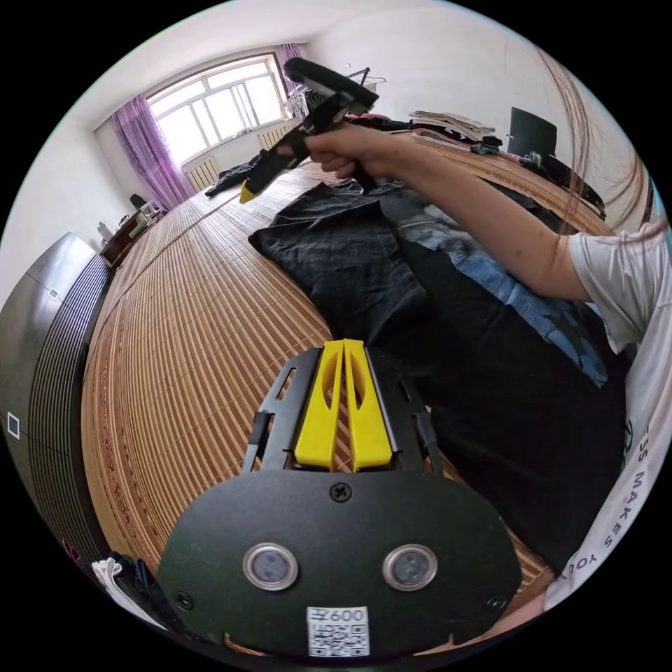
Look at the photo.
1. Find the real distance, not the image one, between the surface at (x=190, y=310) and the surface at (x=304, y=168). Round it.
about 69 cm
2. What distance separates the surface at (x=227, y=379) from the surface at (x=225, y=408)? Round it.
about 4 cm
3. Tell me how far into the scene the surface at (x=225, y=408) sits, measured from the camera. Round it.
about 20 cm
4. Tell me which of the surface at (x=227, y=379) and the surface at (x=239, y=260) sits nearer to the lens.
the surface at (x=227, y=379)
